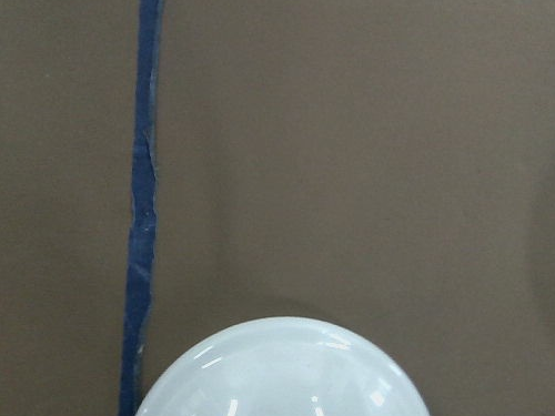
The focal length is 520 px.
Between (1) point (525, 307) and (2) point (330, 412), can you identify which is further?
(1) point (525, 307)

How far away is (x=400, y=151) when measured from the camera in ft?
0.634

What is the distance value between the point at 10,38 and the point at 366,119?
5.22 inches

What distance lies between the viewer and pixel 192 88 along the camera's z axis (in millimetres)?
189

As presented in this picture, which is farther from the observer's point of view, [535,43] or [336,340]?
[535,43]

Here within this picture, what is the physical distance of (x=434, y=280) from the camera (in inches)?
7.52

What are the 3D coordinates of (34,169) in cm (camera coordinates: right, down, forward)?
(-8.7, -1.4, 18.3)

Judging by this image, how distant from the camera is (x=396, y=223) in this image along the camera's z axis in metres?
0.191

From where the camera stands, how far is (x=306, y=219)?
18.9 cm

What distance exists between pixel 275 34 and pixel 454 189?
8.8cm

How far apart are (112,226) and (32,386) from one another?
6.3cm

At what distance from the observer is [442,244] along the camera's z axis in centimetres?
19.2

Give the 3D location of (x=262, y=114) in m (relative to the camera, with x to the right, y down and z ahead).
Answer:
(-0.006, -0.034, 0.191)

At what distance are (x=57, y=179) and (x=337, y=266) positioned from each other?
106 millimetres

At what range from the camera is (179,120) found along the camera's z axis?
0.618ft

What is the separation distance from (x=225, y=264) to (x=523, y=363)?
11.6 cm

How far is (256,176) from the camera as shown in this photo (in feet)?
0.619

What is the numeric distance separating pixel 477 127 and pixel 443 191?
0.091ft

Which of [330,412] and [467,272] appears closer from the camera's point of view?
[330,412]

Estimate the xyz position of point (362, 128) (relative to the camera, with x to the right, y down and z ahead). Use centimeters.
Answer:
(3.1, -3.0, 19.3)

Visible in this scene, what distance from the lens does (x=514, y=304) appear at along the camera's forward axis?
7.59 inches
